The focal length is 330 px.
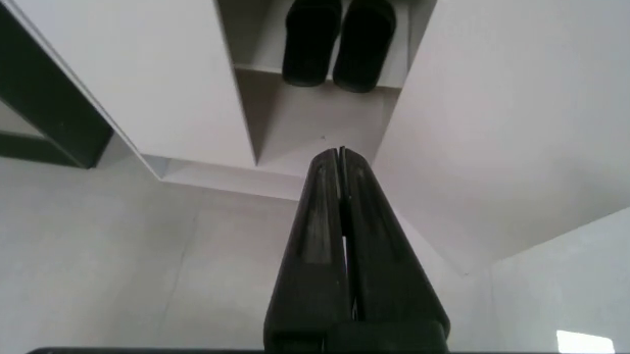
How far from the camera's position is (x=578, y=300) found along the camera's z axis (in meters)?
0.76

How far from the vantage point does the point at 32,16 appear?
0.47 metres

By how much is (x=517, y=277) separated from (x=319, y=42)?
27.50 inches

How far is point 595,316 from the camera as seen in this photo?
0.74 metres

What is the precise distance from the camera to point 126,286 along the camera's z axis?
799mm

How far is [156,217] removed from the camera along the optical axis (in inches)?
34.15

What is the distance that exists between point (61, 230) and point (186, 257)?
35.1cm

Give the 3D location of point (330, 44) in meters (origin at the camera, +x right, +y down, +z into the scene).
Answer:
(0.027, -0.249, 0.623)

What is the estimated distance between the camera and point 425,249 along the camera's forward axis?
807 millimetres

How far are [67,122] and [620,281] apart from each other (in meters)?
1.36

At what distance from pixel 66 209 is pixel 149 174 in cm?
22.9

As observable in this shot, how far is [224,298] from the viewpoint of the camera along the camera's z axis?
2.562ft

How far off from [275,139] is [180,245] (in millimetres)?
361

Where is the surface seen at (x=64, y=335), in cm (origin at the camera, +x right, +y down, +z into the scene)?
(-57.0, 36.1, 74.9)

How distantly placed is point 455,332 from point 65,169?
3.603 feet

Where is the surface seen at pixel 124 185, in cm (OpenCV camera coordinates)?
(-53.0, 2.3, 91.6)

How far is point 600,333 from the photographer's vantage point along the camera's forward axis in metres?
0.73

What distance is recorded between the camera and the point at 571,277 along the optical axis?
780mm
